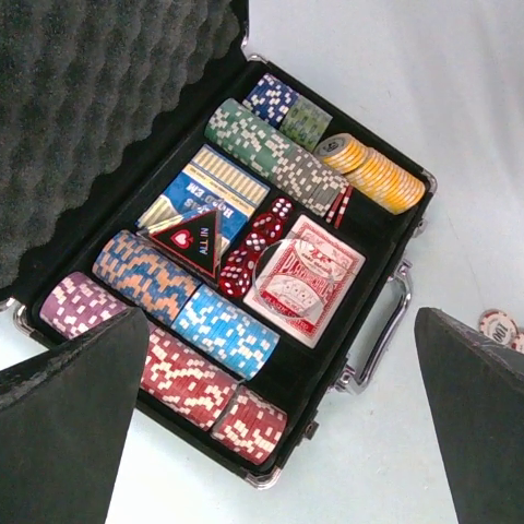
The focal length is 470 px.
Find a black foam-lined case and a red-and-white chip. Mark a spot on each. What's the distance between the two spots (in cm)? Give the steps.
Black foam-lined case: pixel (15, 114), depth ~ 24.6 cm
Red-and-white chip: pixel (497, 324), depth ~ 43.0 cm
Difference across the image ~ 36.4 cm
Depth difference = 43.0 - 24.6 = 18.4 cm
Distance = sqrt(difference across the image**2 + depth difference**2) = sqrt(36.4**2 + 18.4**2) = 40.8 cm
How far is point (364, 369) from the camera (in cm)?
38.3
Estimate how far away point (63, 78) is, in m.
0.263
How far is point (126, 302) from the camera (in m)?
0.332
